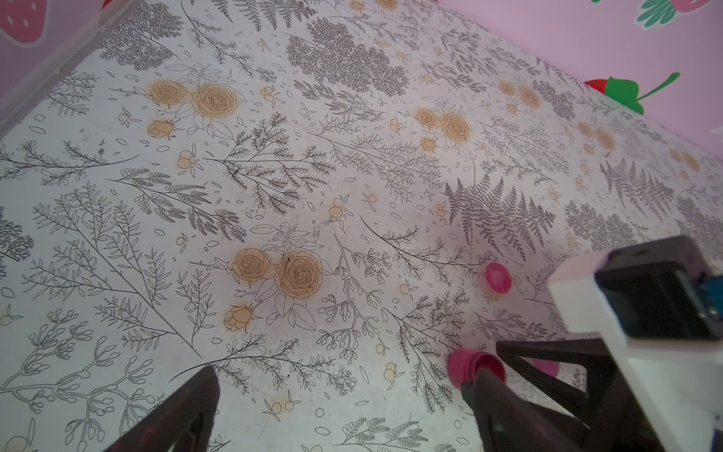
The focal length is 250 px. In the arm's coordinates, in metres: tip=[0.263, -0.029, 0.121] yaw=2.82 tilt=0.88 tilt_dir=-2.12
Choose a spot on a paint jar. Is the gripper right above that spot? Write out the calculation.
Paint jar: at (468, 360)
Spot straight below the gripper: (314, 360)
Offset right in the image ≈ 0.120 m
Offset up in the image ≈ -0.002 m
Image right, in the arm's axes = (cos(yaw), sin(yaw)) = (cos(2.82), sin(2.82)) = (-0.949, 0.316)
Image up, in the arm's axes = (-sin(yaw), cos(yaw)) = (-0.316, -0.949)
Move = offset right × image right + offset up × image up = 0.120 × (-0.949, 0.316) + (-0.002) × (-0.316, -0.949) = (-0.113, 0.040) m
New position = tip + move = (0.263, -0.029) + (-0.113, 0.040) = (0.150, 0.011) m
Distance to move = √((-0.113)² + 0.040²) = 0.120 m
Lined up (within 0.02 m)? 0.120 ≥ 0.02, so no
